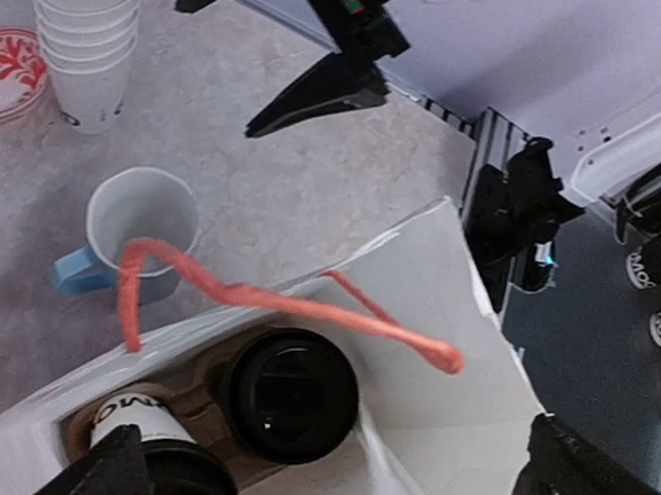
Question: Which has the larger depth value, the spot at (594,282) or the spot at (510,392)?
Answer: the spot at (594,282)

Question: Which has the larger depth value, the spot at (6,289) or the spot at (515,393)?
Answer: the spot at (6,289)

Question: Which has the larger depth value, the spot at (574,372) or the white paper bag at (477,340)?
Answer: the spot at (574,372)

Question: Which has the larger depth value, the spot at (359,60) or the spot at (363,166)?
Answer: the spot at (363,166)

